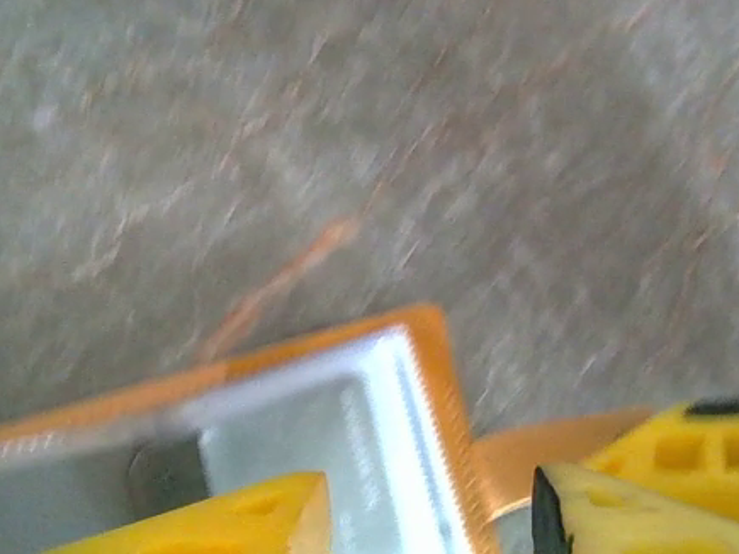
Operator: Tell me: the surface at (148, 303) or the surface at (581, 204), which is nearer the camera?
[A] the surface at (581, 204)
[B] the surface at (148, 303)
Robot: [B]
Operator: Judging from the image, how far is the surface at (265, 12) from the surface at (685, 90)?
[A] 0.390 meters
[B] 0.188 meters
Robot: [B]
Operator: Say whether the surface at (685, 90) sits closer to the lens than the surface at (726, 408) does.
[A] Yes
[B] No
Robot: [B]
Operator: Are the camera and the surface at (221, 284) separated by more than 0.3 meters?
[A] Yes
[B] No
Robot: [B]
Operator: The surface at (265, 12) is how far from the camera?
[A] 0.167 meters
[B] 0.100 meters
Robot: [A]
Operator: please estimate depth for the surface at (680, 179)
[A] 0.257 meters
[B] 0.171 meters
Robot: [A]
